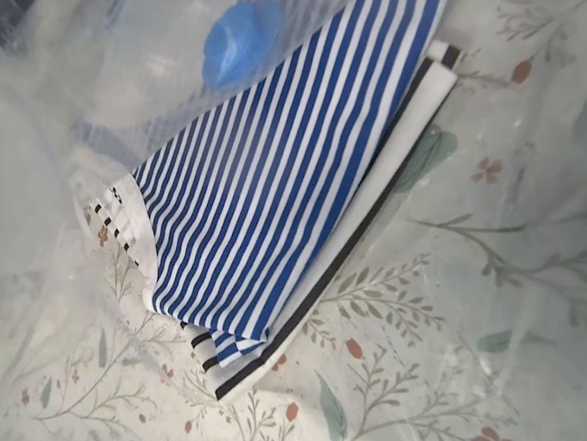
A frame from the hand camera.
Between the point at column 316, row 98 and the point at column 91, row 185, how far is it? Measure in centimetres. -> 23.0
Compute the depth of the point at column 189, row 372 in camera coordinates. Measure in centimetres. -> 25.2
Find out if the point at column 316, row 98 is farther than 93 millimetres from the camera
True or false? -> True
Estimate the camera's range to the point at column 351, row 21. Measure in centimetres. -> 21.4
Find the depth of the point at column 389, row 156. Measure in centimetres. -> 19.9
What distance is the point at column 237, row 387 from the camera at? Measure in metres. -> 0.214
